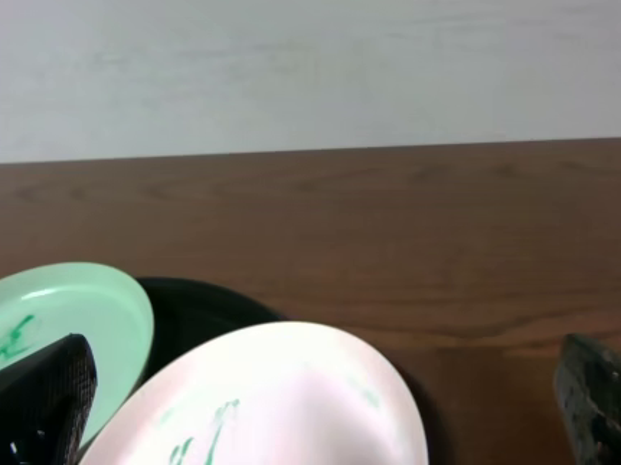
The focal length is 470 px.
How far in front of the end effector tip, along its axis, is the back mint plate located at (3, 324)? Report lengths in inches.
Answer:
8.4
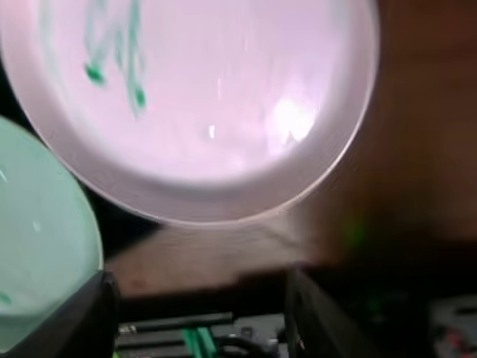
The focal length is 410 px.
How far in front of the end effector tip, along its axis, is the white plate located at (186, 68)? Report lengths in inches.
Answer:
5.8
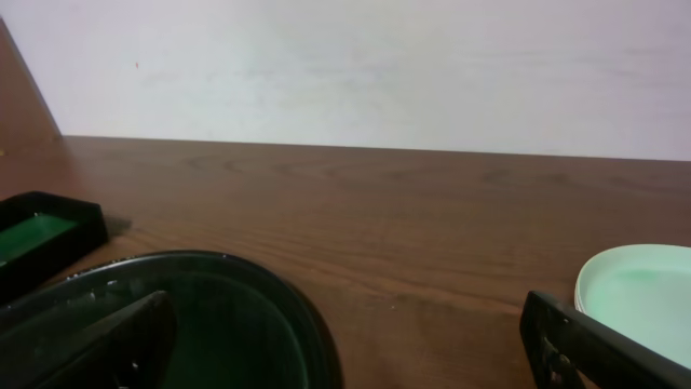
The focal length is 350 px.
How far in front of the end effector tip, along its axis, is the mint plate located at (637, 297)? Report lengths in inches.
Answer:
6.2
